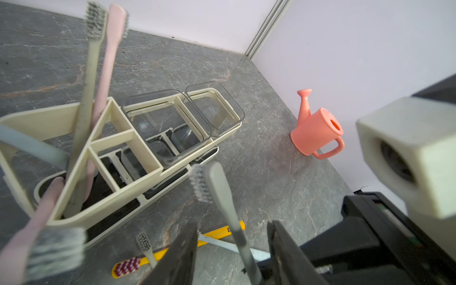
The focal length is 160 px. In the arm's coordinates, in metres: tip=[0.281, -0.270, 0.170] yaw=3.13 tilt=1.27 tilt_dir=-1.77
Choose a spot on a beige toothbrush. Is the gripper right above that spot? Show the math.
Beige toothbrush: at (97, 13)
Spot straight below the gripper: (230, 231)
Offset right in the image ≈ -0.115 m
Offset up in the image ≈ 0.099 m
Image right, in the arm's axes = (cos(yaw), sin(yaw)) = (cos(3.13), sin(3.13)) = (-1.000, 0.012)
Image up, in the arm's axes = (-sin(yaw), cos(yaw)) = (-0.012, -1.000)
Move = offset right * image right + offset up * image up = -0.115 * (-1.000, 0.012) + 0.099 * (-0.012, -1.000) = (0.114, -0.100) m
Target = tip + move = (0.281, -0.270) + (0.114, -0.100) = (0.395, -0.370) m
Length of the move = sqrt(0.114^2 + (-0.100)^2) = 0.152 m
Lined up (within 0.02 m)? 0.152 >= 0.02, so no
